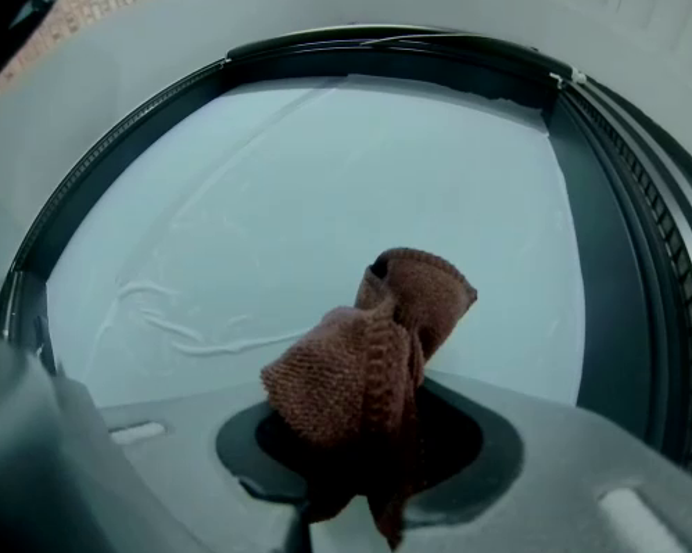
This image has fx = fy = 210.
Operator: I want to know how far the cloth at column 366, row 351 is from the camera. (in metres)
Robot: The camera is 0.067 m from the cloth at column 366, row 351.
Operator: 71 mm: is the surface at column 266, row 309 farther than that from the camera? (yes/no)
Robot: yes
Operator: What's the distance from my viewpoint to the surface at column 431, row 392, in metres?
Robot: About 0.070 m.
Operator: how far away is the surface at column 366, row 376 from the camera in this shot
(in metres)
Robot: Approximately 0.064 m.
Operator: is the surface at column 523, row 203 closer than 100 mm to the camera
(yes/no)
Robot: no
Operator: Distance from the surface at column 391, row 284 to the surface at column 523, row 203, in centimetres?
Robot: ~18.1 cm
